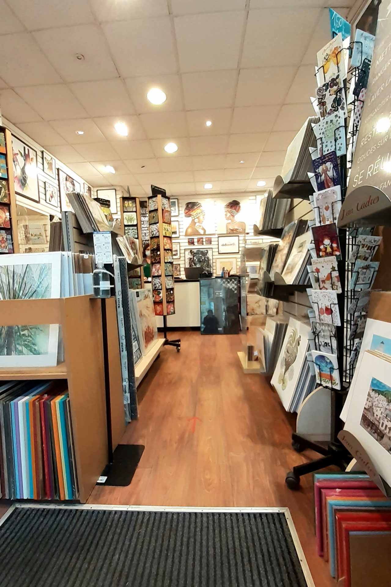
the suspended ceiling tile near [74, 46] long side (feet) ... 1.9
